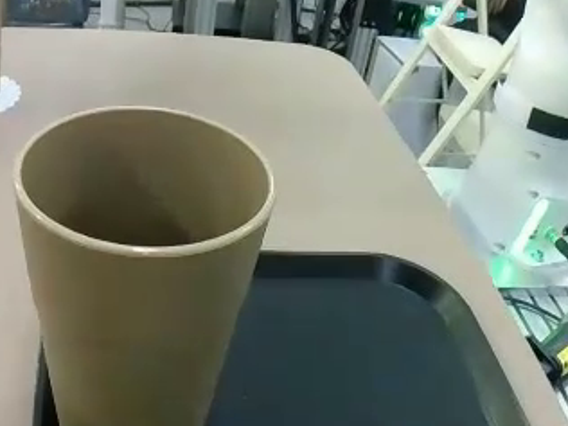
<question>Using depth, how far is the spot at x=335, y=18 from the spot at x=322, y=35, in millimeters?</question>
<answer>around 184 mm</answer>
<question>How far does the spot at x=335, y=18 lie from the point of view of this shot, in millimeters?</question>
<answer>around 2167 mm</answer>
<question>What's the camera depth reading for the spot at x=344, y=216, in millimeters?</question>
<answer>around 496 mm</answer>
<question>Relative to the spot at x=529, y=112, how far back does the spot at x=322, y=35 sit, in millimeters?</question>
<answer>around 1356 mm</answer>
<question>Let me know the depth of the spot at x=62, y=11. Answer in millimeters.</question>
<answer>around 2084 mm</answer>
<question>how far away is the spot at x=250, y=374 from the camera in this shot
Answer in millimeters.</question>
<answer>around 349 mm</answer>
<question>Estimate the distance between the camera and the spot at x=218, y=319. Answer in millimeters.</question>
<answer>around 211 mm</answer>
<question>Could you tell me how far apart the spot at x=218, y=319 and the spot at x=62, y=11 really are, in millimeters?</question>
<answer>around 2140 mm</answer>
